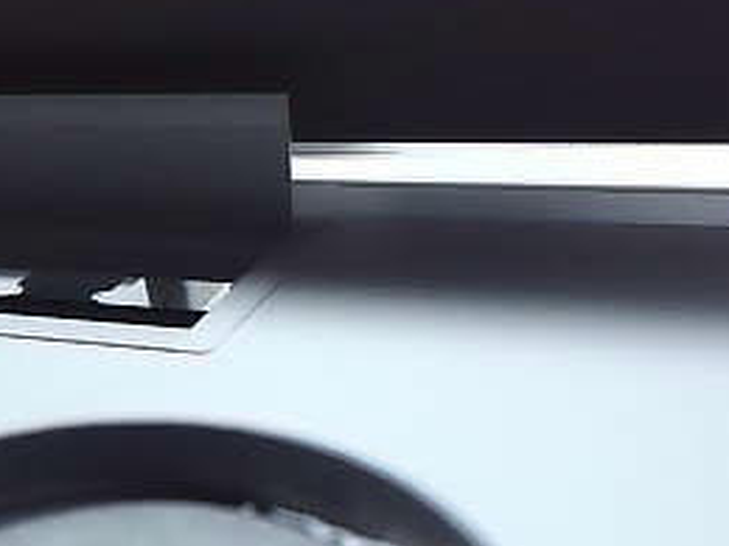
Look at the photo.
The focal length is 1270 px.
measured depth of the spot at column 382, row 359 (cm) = 40.2
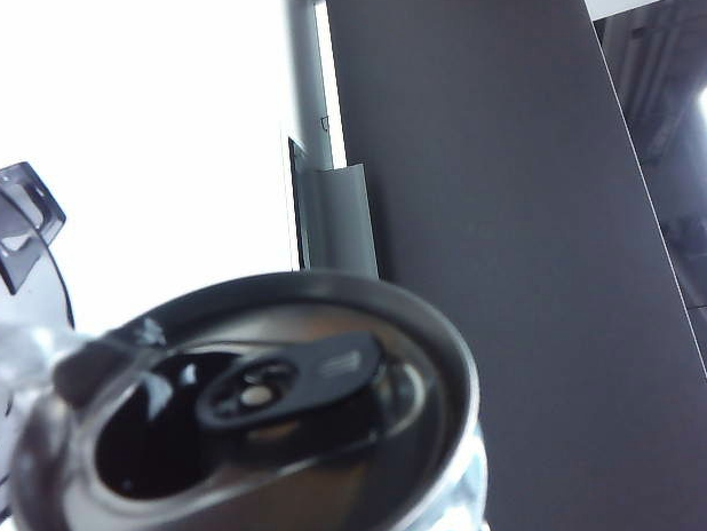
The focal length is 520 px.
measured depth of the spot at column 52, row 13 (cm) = 26.9
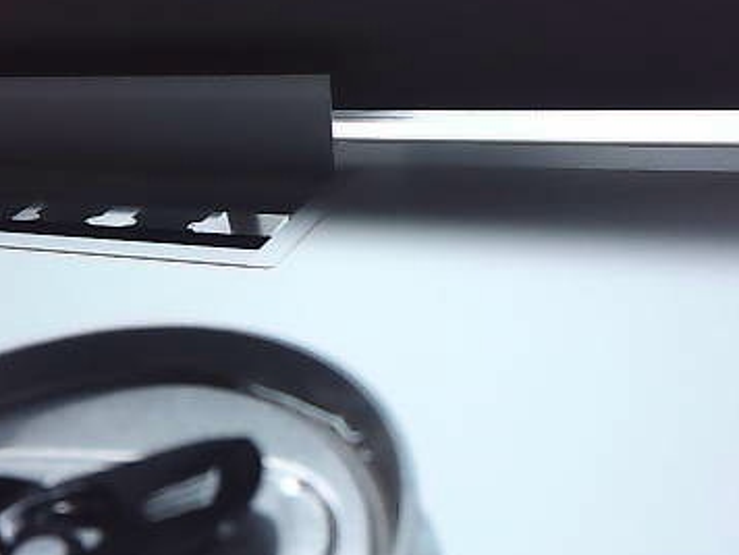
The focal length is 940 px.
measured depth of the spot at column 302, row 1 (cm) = 49.2
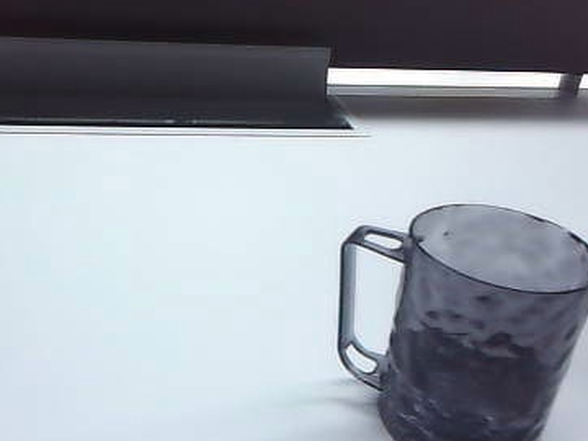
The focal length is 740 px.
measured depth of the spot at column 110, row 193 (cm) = 53.6
